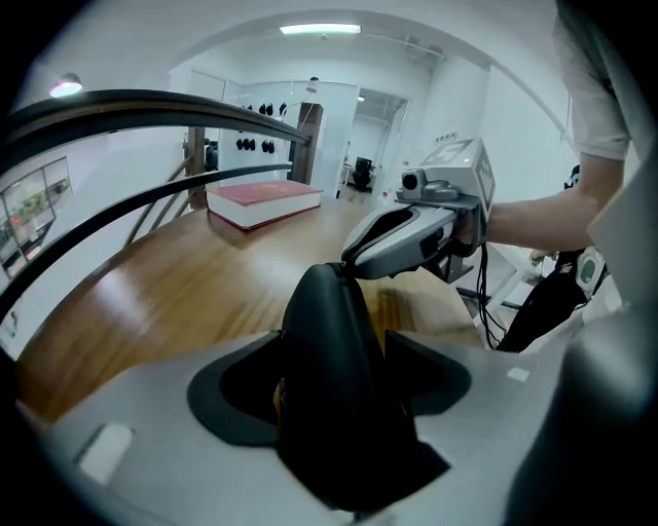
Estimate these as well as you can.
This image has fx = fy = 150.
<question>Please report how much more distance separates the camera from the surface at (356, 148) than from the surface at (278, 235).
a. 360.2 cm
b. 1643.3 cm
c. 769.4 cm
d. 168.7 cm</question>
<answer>a</answer>
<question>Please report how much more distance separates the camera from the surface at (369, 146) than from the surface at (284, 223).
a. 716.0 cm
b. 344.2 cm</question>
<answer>b</answer>
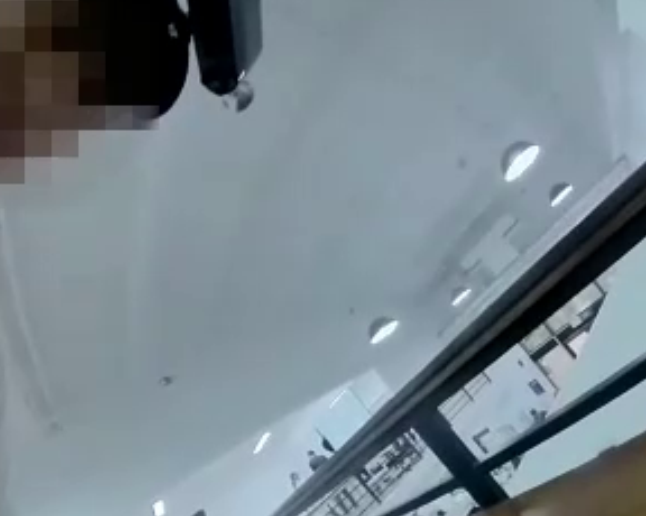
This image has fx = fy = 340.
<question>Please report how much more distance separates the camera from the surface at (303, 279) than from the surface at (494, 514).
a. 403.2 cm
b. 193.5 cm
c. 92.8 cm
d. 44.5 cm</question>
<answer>a</answer>
